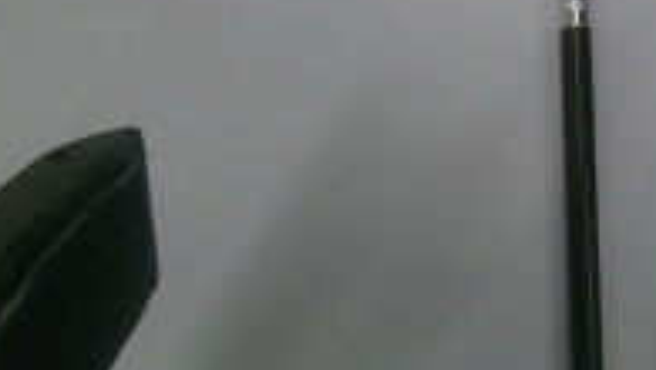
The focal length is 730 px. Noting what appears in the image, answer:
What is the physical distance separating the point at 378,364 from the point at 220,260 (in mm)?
37

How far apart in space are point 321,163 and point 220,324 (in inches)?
1.45

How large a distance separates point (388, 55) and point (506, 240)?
0.143ft

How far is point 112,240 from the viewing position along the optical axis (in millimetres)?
88

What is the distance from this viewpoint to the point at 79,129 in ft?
0.501

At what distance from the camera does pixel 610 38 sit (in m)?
0.140

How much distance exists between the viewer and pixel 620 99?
0.458 feet

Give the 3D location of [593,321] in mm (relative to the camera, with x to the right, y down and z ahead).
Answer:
(50, 26, 137)

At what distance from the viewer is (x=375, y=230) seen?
0.475 ft

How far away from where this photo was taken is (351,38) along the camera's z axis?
14.6cm

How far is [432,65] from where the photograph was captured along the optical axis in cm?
14.4

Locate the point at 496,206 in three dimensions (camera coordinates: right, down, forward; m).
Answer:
(0.033, 0.004, 0.142)

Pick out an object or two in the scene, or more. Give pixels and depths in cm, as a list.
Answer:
- thin brow comb brush (580, 179): 13.8 cm

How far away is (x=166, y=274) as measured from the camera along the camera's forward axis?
0.150 metres
